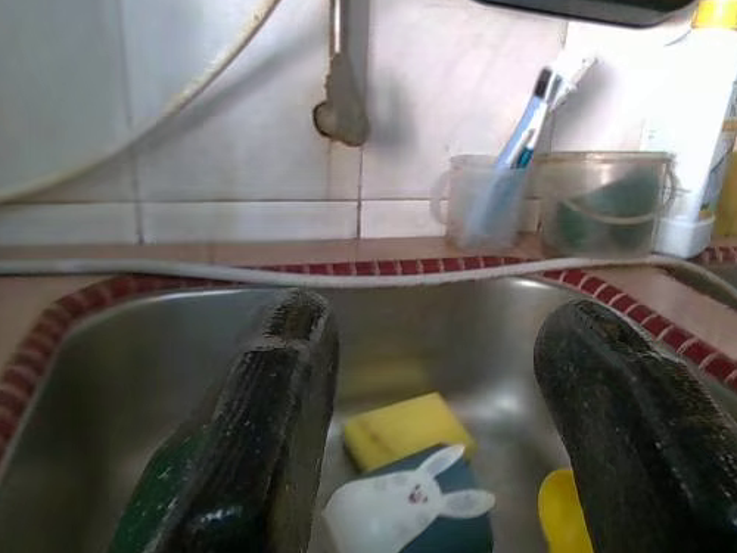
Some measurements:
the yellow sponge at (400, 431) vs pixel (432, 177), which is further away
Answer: Pixel (432, 177).
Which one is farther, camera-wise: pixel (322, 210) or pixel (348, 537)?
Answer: Pixel (322, 210).
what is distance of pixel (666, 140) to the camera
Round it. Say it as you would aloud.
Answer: Fifty-three centimetres.
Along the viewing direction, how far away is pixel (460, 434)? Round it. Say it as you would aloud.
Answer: Forty-eight centimetres.
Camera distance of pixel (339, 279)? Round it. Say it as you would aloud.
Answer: Forty-six centimetres.
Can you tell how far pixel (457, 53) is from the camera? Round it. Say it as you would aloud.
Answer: Fifty-two centimetres.
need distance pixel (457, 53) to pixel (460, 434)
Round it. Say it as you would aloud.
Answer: Thirty-three centimetres.
